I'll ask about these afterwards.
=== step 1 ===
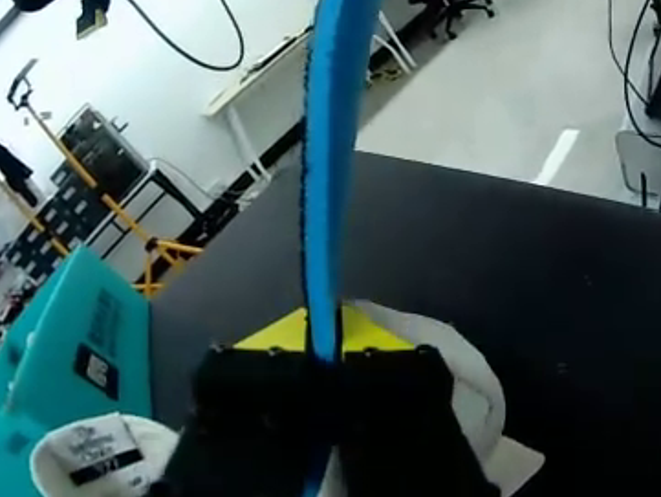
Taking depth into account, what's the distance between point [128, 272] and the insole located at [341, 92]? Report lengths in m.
3.33

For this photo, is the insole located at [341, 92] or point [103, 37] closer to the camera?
insole located at [341, 92]

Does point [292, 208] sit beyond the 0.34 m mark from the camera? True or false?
True

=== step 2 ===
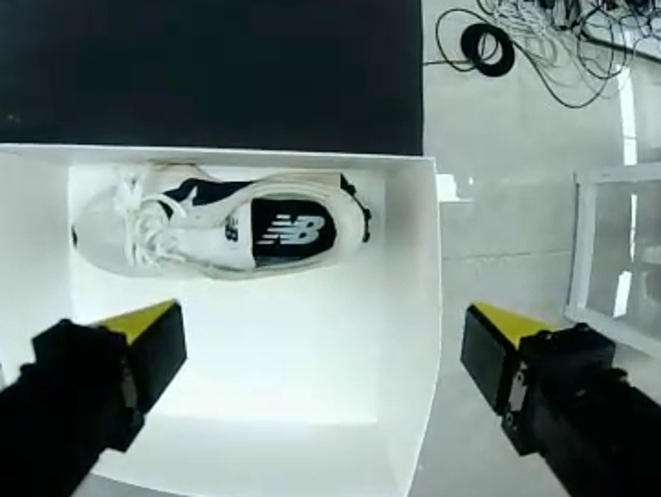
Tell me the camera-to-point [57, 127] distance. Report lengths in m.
0.36

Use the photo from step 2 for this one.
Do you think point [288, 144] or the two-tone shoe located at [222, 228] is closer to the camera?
two-tone shoe located at [222, 228]

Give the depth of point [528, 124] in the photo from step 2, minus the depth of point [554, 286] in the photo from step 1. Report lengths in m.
0.95

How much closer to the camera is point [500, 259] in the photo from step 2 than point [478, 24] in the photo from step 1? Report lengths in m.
1.31

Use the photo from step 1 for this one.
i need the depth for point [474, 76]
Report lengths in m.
2.07

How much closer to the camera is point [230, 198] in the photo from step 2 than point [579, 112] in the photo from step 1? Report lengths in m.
1.01

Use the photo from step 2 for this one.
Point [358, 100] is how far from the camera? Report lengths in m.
0.38

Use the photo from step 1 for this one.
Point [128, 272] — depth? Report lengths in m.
2.93

